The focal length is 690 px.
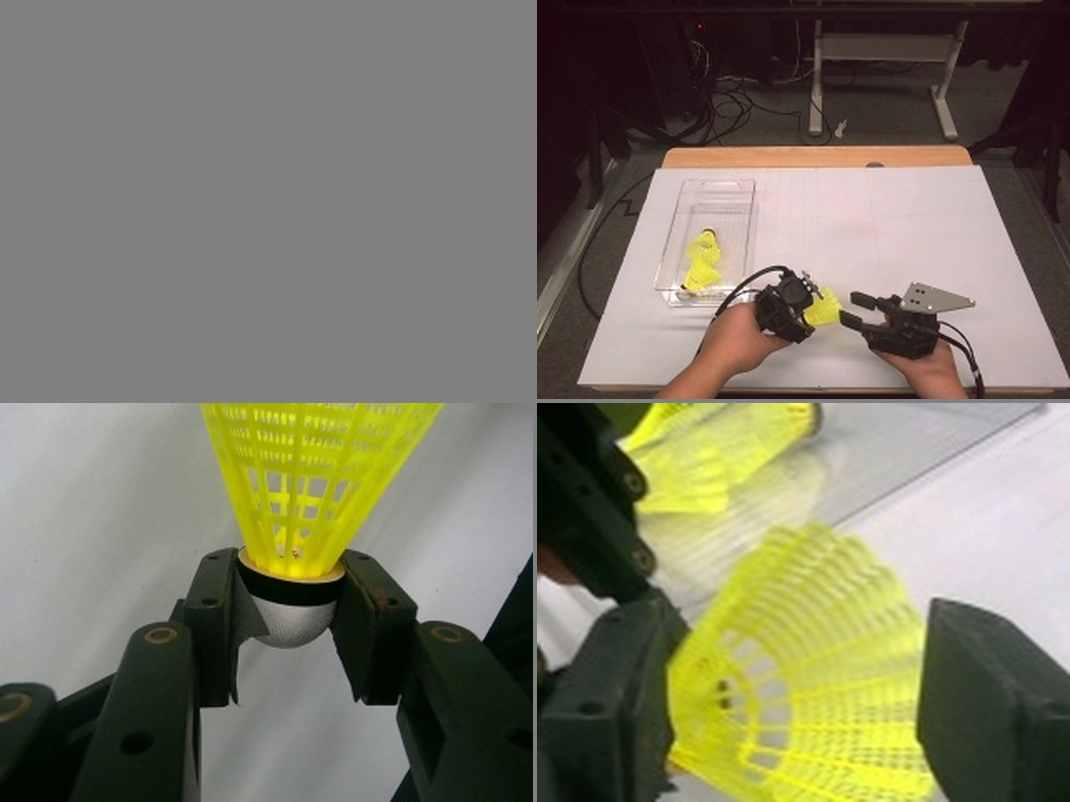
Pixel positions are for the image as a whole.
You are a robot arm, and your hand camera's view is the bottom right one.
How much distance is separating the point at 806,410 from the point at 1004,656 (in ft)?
0.738

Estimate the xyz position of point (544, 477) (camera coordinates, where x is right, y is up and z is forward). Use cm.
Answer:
(-6.5, 3.1, 17.0)

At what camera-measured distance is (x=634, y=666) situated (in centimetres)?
8.5

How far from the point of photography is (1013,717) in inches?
3.07

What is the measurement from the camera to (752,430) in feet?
0.920

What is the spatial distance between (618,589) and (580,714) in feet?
0.373

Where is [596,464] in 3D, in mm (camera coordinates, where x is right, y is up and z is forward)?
(-55, 36, 181)

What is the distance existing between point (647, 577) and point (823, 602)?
0.171 ft

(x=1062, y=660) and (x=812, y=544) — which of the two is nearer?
(x=812, y=544)

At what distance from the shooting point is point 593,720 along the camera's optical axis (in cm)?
7.1

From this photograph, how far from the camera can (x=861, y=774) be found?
15.1 cm

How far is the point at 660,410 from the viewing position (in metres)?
0.347

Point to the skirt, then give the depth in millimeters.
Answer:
[806,688], 164 millimeters

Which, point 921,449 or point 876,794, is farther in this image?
point 921,449

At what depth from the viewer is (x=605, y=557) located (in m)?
0.178

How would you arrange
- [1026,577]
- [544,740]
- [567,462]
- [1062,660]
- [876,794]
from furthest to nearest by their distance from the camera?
[1026,577]
[1062,660]
[567,462]
[876,794]
[544,740]

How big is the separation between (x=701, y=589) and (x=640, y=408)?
0.147 m

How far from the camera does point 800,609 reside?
0.528ft
